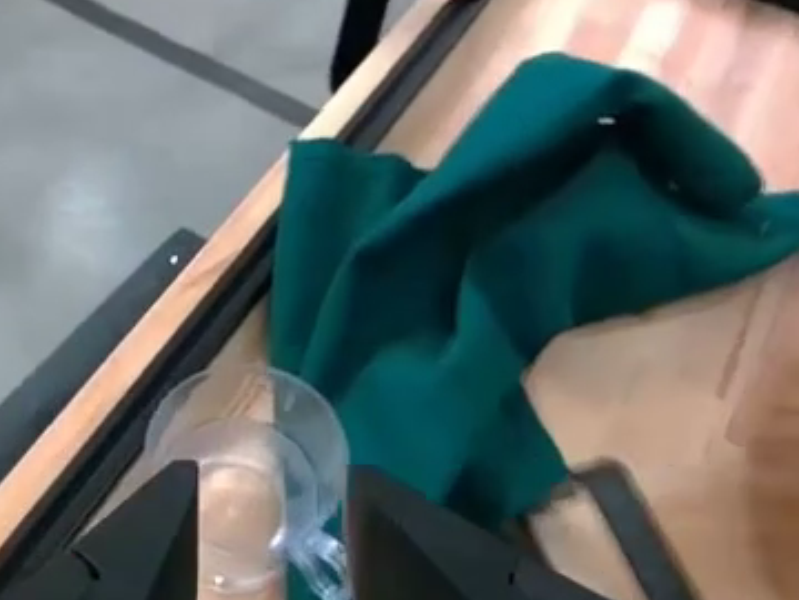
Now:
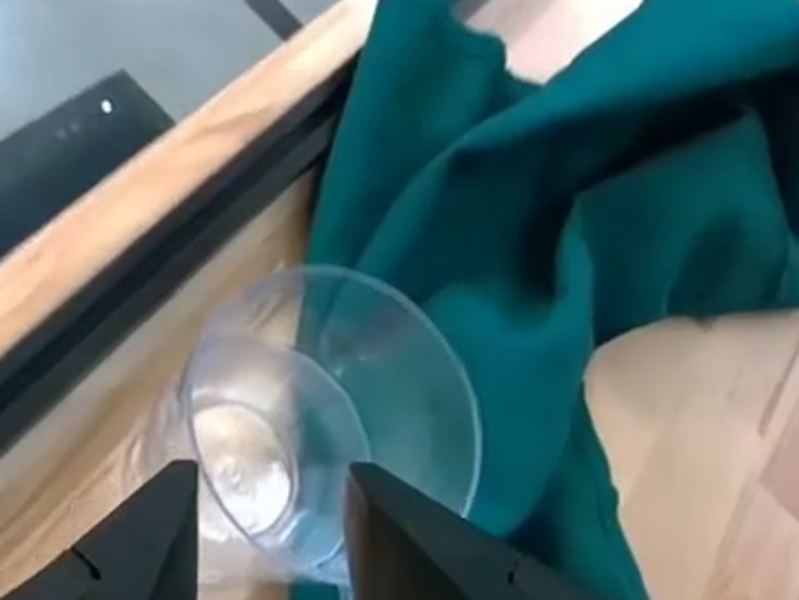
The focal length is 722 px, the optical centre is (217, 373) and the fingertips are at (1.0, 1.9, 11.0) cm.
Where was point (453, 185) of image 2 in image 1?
[365, 274]
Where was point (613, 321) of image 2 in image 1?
[533, 338]
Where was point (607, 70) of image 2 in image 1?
[462, 161]
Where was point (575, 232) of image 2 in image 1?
[468, 282]
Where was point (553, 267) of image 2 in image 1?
[455, 313]
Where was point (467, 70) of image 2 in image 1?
[369, 186]
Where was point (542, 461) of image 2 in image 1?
[450, 461]
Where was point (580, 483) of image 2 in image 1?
[516, 473]
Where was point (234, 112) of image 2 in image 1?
[210, 263]
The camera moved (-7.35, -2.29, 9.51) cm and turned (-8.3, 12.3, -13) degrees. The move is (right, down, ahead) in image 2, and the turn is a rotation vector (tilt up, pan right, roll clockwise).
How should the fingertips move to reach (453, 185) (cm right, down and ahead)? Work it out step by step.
In image 1: (365, 274)
Lens distortion: small
Without the rotation = (365, 274) rotated by (8.3, -12.3, 13) degrees = (241, 188)
Disparity in x = 241 - 453 = -212 px
Pixels from centre = 241 - 217 = 24 px
Depth = (focal length · move right - pixels from centre · move ahead) / disparity = (722 · (-7.35) - 24 · 9.51) / (-212) = (-5306.7 - 228.24) / (-212) = -5534.94 / (-212) = 26.1 cm
Right of the camera = (x - centre x) · depth / focal length = (453 - 217) · 26.1 / 722 = 8.5 cm
Down from the camera = (y - centre y) · depth / focal length = (185 - 373) · 26.1 / 722 = -6.8 cm
From the fingertips = (right, down, depth) - fingertips = (8.5, -6.8, 26.1) - (1.0, 1.9, 11.0) = (7.5, -8.7, 15.1) cm
Between the fingers? no
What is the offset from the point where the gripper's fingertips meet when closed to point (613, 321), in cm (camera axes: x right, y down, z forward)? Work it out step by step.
In image 1: (533, 338)
Lens distortion: small
Without the rotation = (533, 338) rotated by (8.3, -12.3, 13) degrees = (376, 290)
Disparity in x = 376 - 613 = -237 px
Pixels from centre = 376 - 217 = 159 px
Depth = (focal length · move right - pixels from centre · move ahead) / disparity = (722 · (-7.35) - 159 · 9.51) / (-237) = (-5306.7 - 1512.09) / (-237) = -6818.79 / (-237) = 28.8 cm
Right of the camera ≈ 16.0 cm
Down from the camera ≈ -2.1 cm
From the fingertips = (right, down, depth) - fingertips = (16.0, -2.1, 28.8) - (1.0, 1.9, 11.0) = (15.0, -4.0, 17.8) cm
Between the fingers? no
